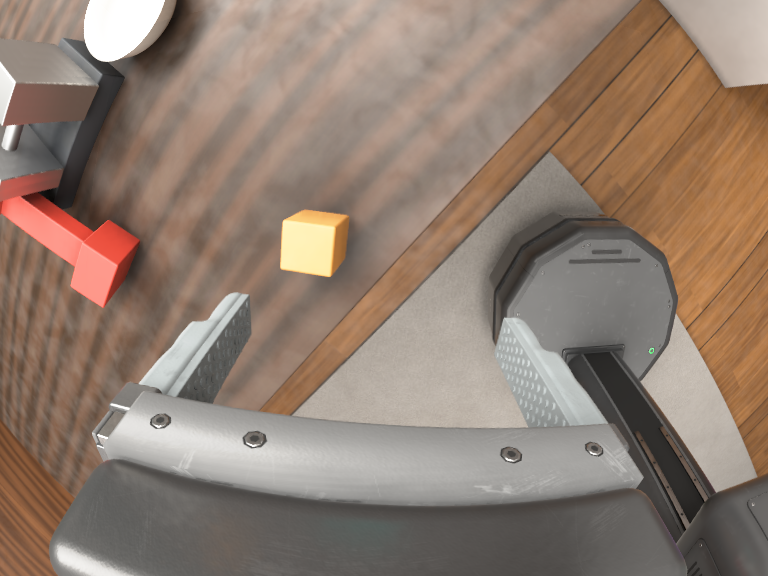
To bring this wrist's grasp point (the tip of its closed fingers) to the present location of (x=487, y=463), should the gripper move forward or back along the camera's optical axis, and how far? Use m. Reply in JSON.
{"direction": "back", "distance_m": 0.097}

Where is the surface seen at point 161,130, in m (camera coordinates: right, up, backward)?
(-0.210, 0.149, -0.295)

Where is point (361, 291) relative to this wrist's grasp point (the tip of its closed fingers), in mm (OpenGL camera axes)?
(-16, 14, -165)

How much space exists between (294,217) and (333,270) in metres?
0.049

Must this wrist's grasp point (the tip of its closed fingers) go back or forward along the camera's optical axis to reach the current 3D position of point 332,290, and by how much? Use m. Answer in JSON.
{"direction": "forward", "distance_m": 0.168}

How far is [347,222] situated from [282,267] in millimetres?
64

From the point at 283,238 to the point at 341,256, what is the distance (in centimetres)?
5.2

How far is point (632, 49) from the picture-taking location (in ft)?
2.601

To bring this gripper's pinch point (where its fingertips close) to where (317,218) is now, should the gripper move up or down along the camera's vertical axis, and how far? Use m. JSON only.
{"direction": "up", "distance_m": 0.069}

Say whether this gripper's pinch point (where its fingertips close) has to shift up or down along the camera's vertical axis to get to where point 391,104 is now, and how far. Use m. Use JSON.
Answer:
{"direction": "up", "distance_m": 0.159}

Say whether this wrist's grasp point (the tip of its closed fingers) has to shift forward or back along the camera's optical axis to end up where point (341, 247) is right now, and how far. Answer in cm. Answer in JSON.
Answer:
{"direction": "forward", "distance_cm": 13.0}

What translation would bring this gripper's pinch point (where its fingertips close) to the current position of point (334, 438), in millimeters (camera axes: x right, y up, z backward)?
(-6, -12, 94)

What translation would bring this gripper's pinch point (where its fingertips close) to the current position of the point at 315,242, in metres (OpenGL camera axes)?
(-0.045, 0.049, -0.102)

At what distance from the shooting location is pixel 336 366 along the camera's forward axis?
126.6 cm

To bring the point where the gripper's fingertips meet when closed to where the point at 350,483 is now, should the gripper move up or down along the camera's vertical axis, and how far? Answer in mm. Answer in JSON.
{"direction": "down", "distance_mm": 17}

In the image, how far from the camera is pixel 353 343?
122.6 centimetres

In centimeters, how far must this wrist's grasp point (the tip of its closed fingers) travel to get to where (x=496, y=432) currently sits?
9.4

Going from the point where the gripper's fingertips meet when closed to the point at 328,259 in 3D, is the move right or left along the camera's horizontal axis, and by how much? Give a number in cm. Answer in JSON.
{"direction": "left", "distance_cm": 3.6}

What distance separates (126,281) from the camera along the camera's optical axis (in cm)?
35.7

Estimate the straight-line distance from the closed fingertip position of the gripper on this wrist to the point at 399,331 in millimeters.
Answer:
1021
